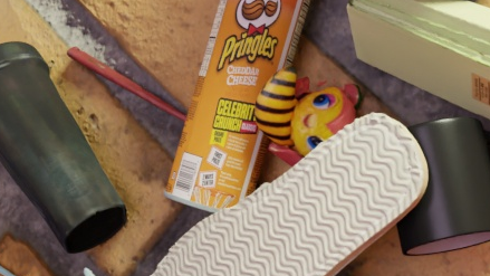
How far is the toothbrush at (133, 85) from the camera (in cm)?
94.7
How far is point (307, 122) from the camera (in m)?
0.810
